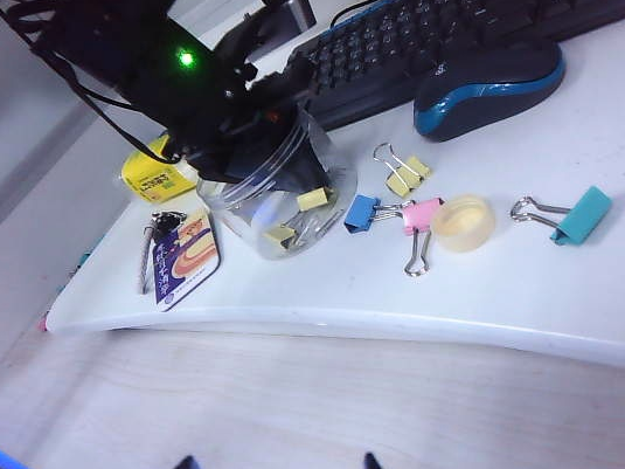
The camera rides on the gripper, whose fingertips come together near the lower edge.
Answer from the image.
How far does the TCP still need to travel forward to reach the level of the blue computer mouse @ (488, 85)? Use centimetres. Approx. 26.4 cm.
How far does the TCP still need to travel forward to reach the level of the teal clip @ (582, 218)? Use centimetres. Approx. 14.9 cm.
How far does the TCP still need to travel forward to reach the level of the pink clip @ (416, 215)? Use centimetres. Approx. 21.7 cm.
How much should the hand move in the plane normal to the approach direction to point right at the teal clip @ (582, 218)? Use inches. Move 4.5 in to the right and 1.1 in down.
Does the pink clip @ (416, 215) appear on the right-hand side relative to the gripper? yes
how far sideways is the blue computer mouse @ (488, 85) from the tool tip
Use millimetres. 96 mm to the right, roughly.
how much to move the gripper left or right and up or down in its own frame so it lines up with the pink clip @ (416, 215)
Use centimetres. To center the pink clip @ (416, 215) on the tool axis, the gripper moves 5.3 cm to the right and 6.2 cm down.
